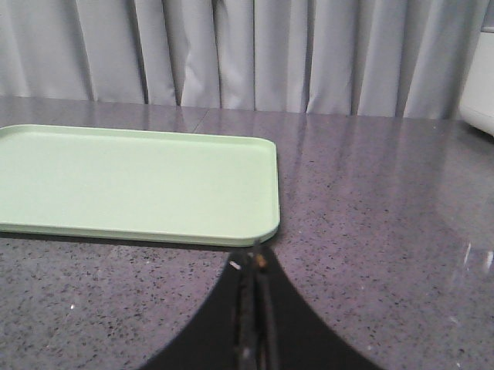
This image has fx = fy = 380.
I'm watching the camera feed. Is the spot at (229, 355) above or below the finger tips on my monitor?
The spot at (229, 355) appears below the finger tips in the 2D image.

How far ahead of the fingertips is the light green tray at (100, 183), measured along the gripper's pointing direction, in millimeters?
About 275 millimeters.

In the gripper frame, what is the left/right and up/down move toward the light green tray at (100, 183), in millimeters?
Shift 157 millimeters to the left and 77 millimeters down.

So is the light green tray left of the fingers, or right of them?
I'd say left.

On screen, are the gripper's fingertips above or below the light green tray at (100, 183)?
The gripper's fingertips appear below the light green tray at (100, 183) in the image.

